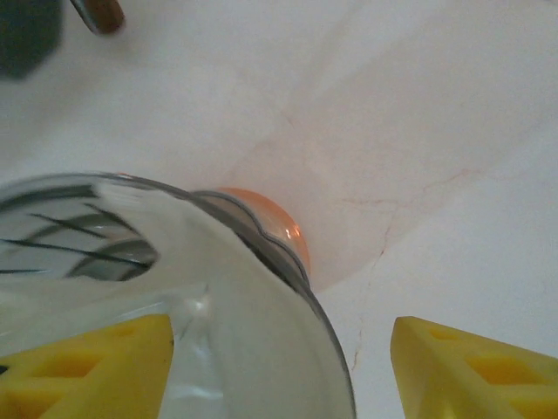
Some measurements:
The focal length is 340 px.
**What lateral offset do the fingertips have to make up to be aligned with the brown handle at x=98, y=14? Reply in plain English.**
Estimate: 9.9 cm left.

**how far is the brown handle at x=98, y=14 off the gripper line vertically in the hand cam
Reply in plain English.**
Estimate: 8.4 cm up.

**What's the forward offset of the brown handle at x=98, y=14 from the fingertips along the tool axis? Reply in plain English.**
14.0 cm ahead.

